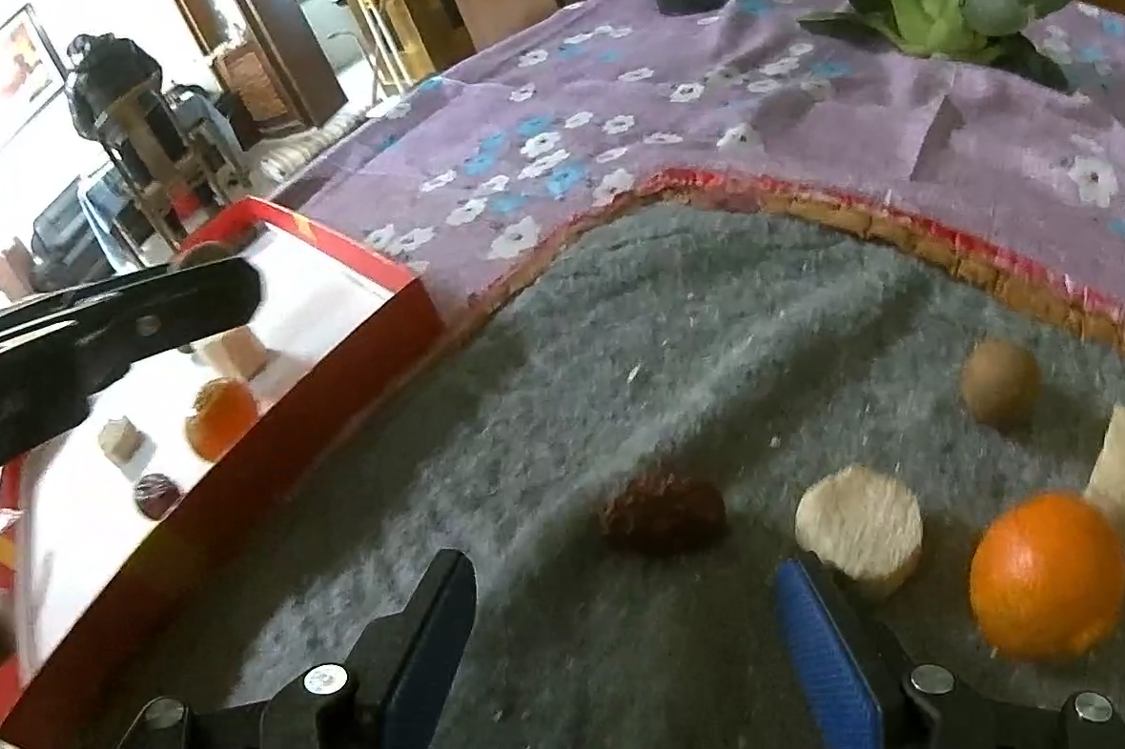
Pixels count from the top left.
The real width of the dark red fruit @ (664, 516) is roughly 2.8 cm.
The depth of the grey mat @ (610, 738) is 11.2 cm.
The actual distance between the dark red fruit @ (664, 516) and the grey mat @ (610, 738) is close to 5.1 cm.
